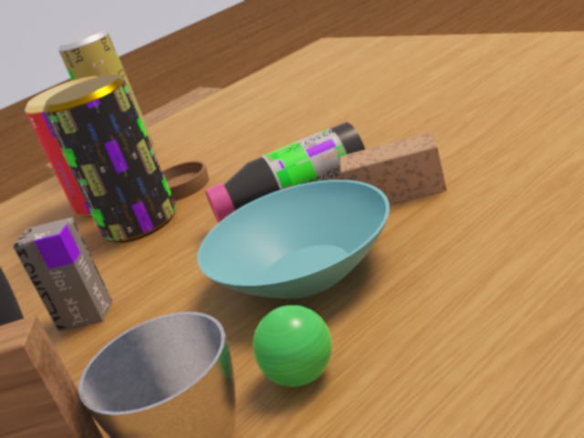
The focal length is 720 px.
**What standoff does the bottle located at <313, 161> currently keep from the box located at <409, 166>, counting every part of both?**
1.1 centimeters

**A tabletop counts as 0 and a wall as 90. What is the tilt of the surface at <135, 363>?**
80°

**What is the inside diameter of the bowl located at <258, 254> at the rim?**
11.8 centimeters

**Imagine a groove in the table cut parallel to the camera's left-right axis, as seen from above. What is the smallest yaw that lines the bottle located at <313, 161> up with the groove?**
20°

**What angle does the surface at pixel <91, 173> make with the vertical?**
0°

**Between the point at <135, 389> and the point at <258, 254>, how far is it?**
14.4 centimeters

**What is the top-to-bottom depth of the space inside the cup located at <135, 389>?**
4.7 centimeters

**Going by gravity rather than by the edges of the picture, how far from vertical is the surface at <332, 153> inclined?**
31°

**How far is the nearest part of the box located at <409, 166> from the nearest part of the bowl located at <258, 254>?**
1.1 centimeters

